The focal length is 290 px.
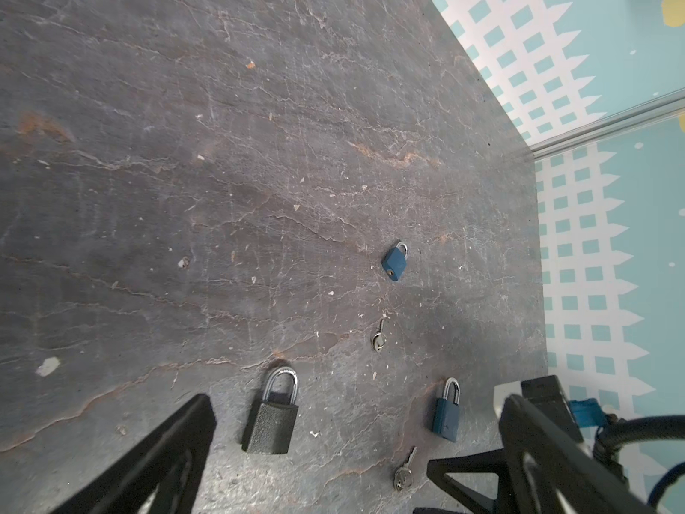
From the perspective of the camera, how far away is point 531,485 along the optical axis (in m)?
0.08

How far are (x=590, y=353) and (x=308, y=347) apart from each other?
66.7 cm

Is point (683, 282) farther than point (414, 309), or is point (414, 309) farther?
point (683, 282)

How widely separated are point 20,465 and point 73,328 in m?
0.06

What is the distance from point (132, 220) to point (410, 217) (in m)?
0.27

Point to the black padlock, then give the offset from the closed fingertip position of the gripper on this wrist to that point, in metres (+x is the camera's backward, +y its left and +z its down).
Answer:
(270,420), offset (-0.101, 0.051, 0.054)

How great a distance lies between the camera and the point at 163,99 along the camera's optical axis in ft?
0.62

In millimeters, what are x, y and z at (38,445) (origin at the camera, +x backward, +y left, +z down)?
(-141, 139, 81)

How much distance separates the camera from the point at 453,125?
452mm

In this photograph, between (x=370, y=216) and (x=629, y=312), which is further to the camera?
(x=629, y=312)

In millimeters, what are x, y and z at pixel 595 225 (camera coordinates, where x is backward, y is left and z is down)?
(-637, -588, -69)

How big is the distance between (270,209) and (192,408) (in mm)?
161

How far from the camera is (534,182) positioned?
2.330ft

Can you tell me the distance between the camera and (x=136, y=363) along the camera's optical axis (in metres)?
0.17

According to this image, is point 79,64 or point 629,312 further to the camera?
point 629,312

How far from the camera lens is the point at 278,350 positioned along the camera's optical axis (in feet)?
0.72

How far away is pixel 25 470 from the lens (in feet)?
0.45

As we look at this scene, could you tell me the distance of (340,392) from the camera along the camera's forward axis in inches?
9.89
